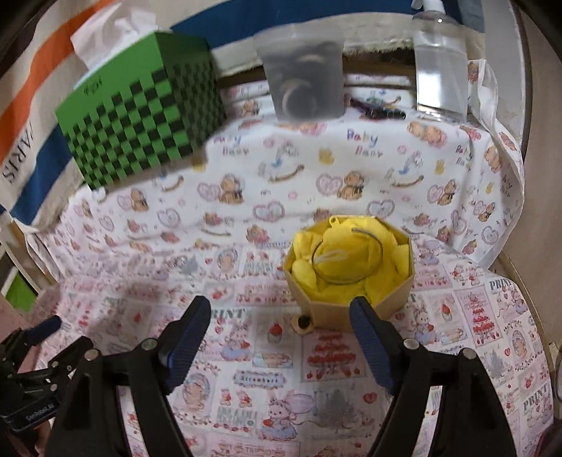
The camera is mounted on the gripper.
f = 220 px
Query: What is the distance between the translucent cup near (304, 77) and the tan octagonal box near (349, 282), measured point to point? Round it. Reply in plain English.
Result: The segment joining the translucent cup near (304, 77) and the tan octagonal box near (349, 282) has a length of 20 centimeters.
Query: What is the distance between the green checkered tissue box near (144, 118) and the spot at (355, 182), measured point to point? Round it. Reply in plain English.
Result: The segment joining the green checkered tissue box near (144, 118) and the spot at (355, 182) has a length of 22 centimeters.
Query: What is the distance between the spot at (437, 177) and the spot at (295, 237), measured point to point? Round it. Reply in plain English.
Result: The segment joining the spot at (437, 177) and the spot at (295, 237) has a length of 18 centimeters.
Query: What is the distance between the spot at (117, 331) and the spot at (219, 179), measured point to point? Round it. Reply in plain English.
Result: The segment joining the spot at (117, 331) and the spot at (219, 179) has a length of 23 centimeters.
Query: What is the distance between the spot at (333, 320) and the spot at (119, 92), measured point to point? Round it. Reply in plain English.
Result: The segment joining the spot at (333, 320) and the spot at (119, 92) has a length of 29 centimeters.
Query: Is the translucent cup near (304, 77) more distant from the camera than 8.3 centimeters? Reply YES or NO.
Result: YES
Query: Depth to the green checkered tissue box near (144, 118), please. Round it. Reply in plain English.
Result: Seen from the camera, the green checkered tissue box near (144, 118) lies at a depth of 16 centimeters.
